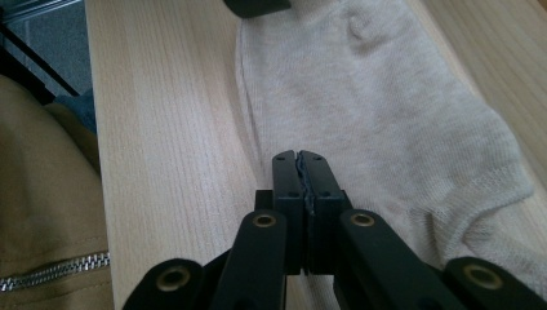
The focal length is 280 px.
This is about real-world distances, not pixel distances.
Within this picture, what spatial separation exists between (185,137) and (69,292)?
0.087 m

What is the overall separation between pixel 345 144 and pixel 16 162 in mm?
173

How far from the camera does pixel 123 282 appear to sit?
0.368 feet

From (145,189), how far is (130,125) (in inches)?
1.29

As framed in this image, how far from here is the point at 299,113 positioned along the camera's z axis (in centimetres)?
12.3

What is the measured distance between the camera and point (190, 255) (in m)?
0.112

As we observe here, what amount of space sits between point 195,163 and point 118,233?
0.044 metres

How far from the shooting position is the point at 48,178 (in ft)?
0.480

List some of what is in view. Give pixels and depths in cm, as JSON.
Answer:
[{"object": "tan zipped jacket", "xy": [45, 213], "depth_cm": 13.9}]

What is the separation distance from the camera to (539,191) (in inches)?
4.07

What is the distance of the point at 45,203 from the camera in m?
0.141

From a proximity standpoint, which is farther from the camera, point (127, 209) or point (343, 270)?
point (127, 209)

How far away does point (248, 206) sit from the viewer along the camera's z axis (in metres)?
0.115

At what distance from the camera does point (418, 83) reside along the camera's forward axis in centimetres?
10.8

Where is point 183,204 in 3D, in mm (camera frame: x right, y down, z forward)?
(-38, 21, 119)

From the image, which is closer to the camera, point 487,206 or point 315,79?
point 487,206

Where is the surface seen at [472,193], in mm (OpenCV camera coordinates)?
(65, 12, 90)

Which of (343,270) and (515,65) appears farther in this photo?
(515,65)
